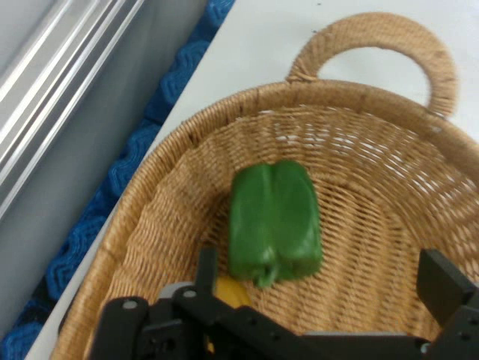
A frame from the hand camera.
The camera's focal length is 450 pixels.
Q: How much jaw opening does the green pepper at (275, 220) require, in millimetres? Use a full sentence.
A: The green pepper at (275, 220) is approximately 59 millimetres in width.
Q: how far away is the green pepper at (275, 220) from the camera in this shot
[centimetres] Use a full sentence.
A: The camera is separated from the green pepper at (275, 220) by 29.0 centimetres.
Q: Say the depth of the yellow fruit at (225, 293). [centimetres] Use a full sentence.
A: The depth of the yellow fruit at (225, 293) is 29.0 centimetres.
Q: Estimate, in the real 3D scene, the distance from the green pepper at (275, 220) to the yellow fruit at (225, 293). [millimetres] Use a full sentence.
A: Between the green pepper at (275, 220) and the yellow fruit at (225, 293), the distance is 56 millimetres.
